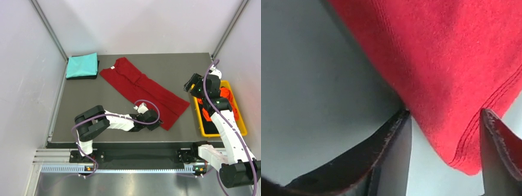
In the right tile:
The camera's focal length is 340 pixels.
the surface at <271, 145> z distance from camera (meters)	0.118
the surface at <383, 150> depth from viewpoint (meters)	0.097
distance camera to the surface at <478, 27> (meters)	0.144
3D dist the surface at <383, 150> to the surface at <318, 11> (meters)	0.044
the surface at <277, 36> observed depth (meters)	0.098
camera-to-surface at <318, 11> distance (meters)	0.101
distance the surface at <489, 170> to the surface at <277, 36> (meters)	0.071
